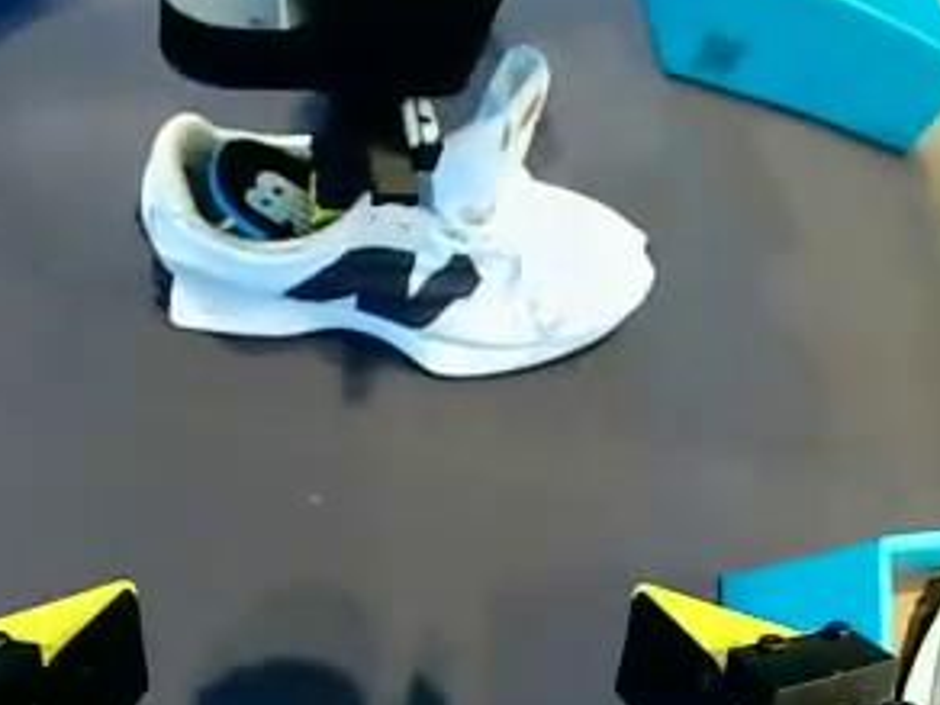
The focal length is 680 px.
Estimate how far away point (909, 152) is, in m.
0.533
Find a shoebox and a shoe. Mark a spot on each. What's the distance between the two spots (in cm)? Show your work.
Shoebox: pixel (787, 1), depth ≈ 41.2 cm
Shoe: pixel (494, 275), depth ≈ 34.9 cm
Difference in the image plane ≈ 34.8 cm
Depth difference = 41.2 - 34.9 = 6.3 cm
Straight-line distance = √(difference in the image plane² + depth difference²) = √(34.8² + 6.3²) = 35.4 cm
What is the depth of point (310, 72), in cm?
21.8
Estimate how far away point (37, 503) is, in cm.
34.0
